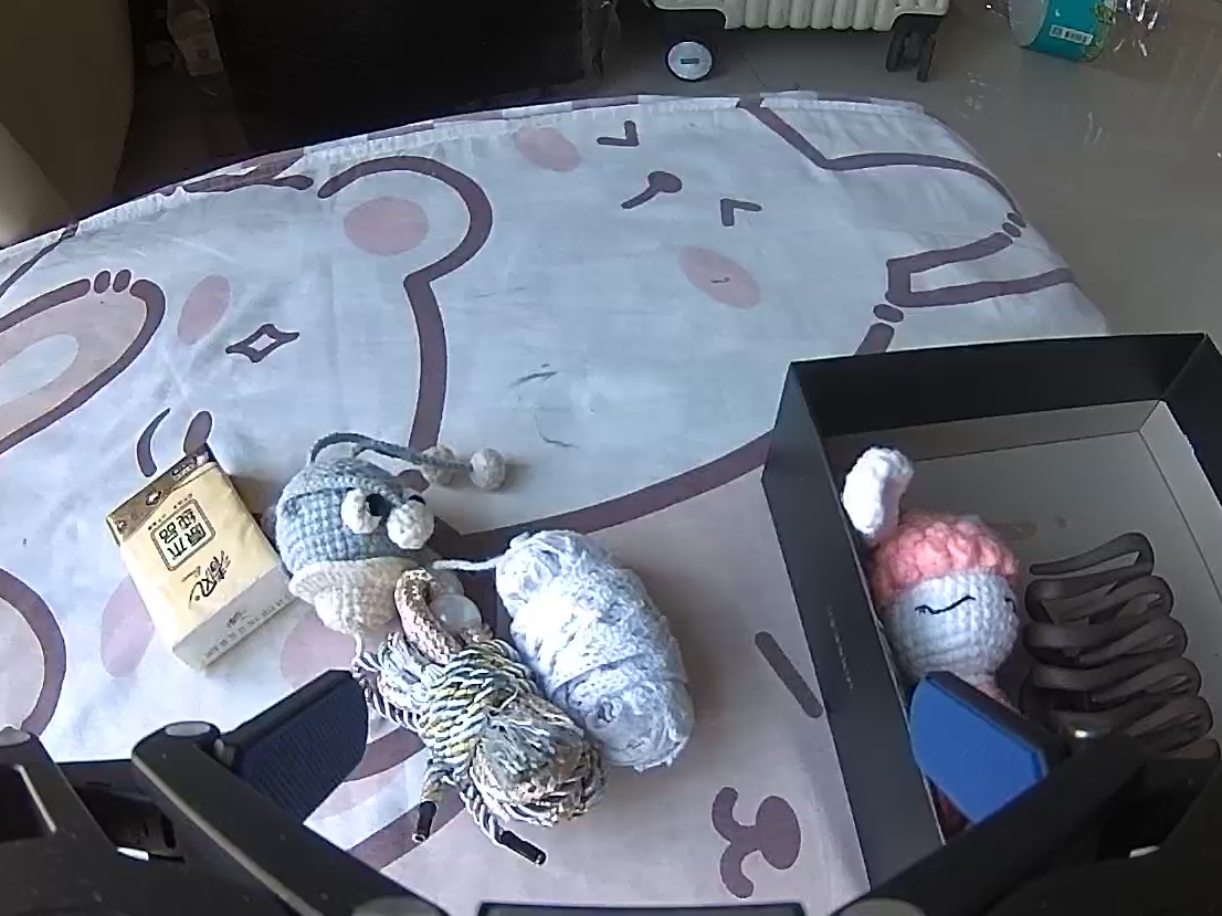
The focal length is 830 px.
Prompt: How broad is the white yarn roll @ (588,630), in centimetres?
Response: It's about 4.2 cm across.

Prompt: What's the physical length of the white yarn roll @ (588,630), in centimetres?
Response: Roughly 8.3 cm at its longest.

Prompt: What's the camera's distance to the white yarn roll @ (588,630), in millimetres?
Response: It's roughly 242 mm from the lens.

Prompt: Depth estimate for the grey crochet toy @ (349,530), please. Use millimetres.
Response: Estimated at 257 mm.

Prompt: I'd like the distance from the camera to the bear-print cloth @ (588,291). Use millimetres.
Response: Somewhere near 379 mm.

